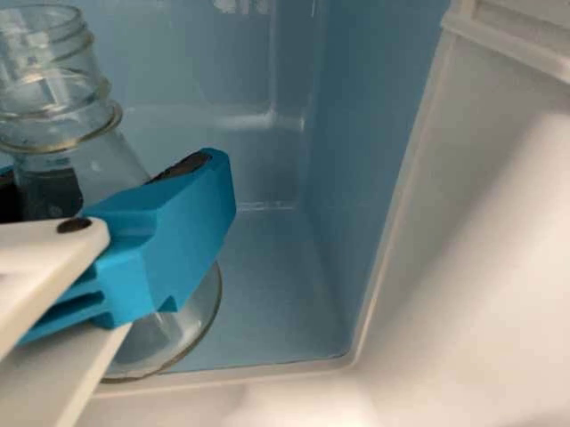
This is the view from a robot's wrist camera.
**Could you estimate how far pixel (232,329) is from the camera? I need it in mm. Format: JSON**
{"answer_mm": 199}

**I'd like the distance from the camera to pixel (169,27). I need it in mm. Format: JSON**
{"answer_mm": 209}

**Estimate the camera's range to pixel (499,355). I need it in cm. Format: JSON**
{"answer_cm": 9.8}

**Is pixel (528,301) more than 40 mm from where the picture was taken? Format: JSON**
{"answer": true}

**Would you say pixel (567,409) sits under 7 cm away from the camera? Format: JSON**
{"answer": false}

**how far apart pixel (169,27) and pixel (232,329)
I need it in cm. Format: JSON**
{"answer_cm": 16.3}

